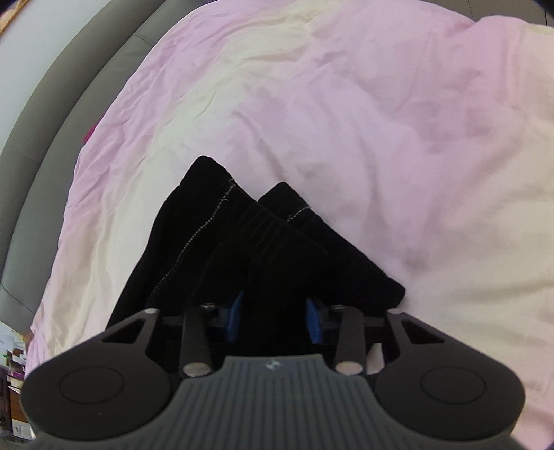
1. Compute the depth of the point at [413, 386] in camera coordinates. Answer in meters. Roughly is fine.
0.05 m
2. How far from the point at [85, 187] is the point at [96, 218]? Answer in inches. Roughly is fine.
4 in
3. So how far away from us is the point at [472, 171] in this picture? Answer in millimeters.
134 mm
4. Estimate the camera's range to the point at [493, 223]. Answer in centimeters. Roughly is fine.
12 cm
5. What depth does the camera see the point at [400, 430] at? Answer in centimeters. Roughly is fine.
3 cm
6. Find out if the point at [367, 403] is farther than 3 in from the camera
No
